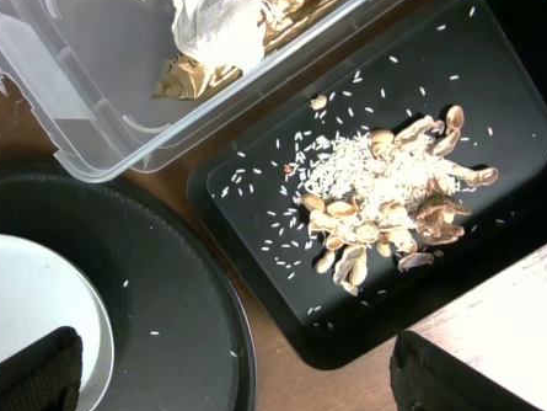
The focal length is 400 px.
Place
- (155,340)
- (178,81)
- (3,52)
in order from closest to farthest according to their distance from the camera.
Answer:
(3,52), (178,81), (155,340)

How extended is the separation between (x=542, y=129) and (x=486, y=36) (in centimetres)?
8.4

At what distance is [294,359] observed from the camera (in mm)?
348

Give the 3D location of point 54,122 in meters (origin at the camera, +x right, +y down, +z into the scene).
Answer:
(-0.126, -0.048, 0.218)

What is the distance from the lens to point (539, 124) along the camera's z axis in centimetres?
32.3

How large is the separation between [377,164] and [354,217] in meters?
0.045

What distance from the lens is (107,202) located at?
12.40 inches

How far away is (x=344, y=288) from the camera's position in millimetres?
336

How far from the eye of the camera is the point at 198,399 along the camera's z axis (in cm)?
34.4

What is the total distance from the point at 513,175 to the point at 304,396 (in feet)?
0.819

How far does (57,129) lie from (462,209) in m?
0.291

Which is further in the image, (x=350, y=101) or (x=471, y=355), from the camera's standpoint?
(x=471, y=355)

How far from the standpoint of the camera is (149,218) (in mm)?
318

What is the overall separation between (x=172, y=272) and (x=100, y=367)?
0.108 metres

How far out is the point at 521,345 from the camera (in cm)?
35.4

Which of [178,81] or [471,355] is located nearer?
[178,81]

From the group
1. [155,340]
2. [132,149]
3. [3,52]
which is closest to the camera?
[3,52]

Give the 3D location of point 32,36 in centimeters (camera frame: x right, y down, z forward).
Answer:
(-17.3, -12.2, 26.9)

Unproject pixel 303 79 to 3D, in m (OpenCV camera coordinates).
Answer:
(0.022, -0.096, 0.308)

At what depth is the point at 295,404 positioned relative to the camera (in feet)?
1.164

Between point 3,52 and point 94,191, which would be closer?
point 3,52

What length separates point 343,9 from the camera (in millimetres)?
224

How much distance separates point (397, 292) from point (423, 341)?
26.2cm
